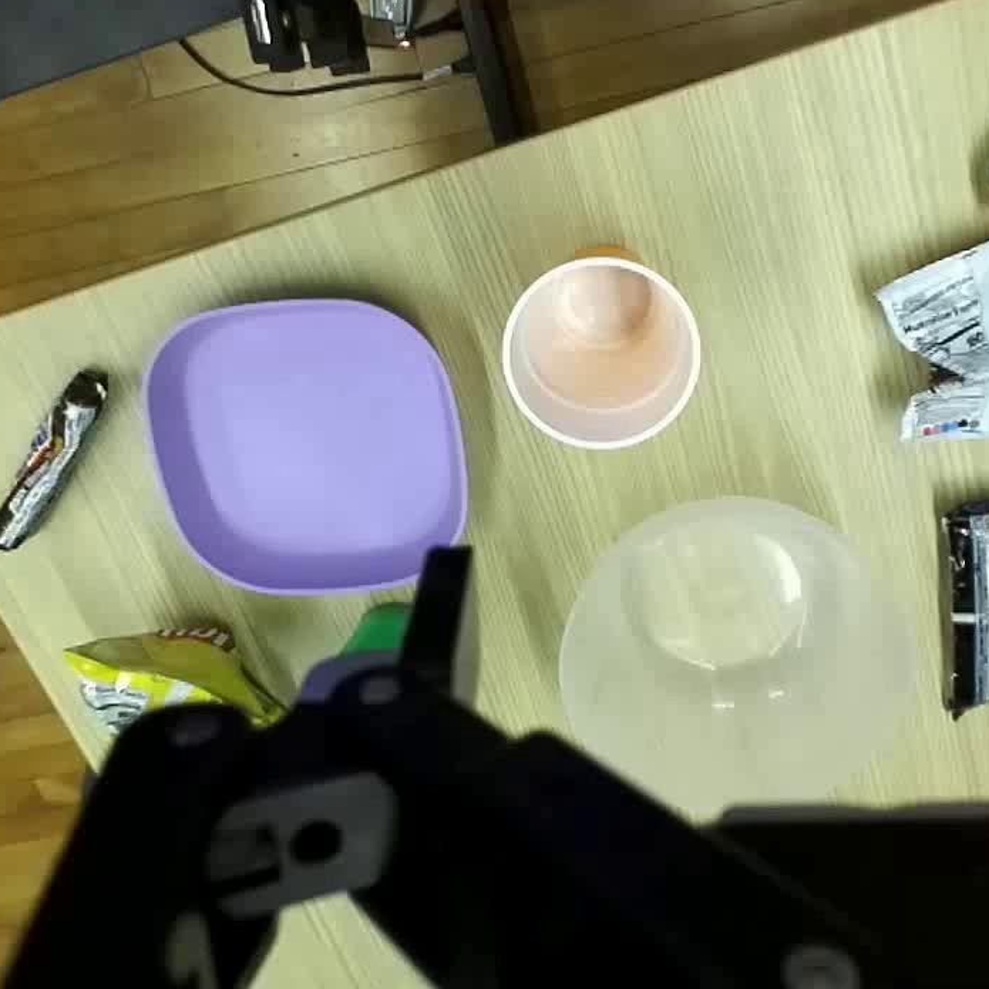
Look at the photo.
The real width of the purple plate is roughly 0.18 metres.
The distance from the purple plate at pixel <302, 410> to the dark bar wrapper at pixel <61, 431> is 0.14 metres.
